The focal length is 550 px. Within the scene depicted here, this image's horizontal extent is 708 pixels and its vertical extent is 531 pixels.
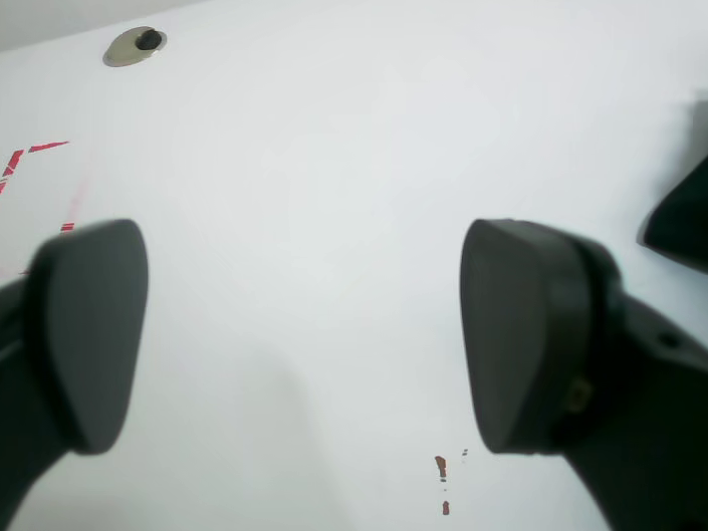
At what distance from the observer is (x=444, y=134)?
365 millimetres

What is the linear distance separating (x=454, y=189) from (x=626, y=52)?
17.1 centimetres

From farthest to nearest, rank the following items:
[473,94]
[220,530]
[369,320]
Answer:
[473,94] > [369,320] > [220,530]

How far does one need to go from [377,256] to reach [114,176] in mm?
230

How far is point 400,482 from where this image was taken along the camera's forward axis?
21.6 cm

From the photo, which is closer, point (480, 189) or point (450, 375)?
point (450, 375)

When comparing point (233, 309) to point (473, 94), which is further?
point (473, 94)

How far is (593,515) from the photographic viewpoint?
0.196 meters

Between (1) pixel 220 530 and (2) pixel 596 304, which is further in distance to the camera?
(1) pixel 220 530

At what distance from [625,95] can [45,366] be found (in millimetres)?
373

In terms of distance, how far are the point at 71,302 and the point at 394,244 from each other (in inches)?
9.23

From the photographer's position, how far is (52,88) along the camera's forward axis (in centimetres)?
53.3

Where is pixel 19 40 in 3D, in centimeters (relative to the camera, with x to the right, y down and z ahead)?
(-42.2, -28.3, 67.0)

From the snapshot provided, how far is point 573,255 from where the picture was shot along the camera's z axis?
0.268ft

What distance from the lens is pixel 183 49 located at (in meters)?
0.542

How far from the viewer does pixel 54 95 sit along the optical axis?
0.522 meters

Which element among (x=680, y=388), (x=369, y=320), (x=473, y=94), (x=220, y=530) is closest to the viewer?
(x=680, y=388)

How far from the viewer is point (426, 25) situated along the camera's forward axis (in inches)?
18.58

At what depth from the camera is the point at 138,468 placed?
24.1 cm

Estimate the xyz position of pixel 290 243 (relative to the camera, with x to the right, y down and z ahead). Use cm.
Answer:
(-3.8, -1.3, 32.2)

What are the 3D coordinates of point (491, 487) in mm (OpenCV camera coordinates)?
(52, 85, 208)

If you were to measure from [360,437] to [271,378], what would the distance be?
5.4 centimetres

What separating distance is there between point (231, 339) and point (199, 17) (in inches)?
17.69
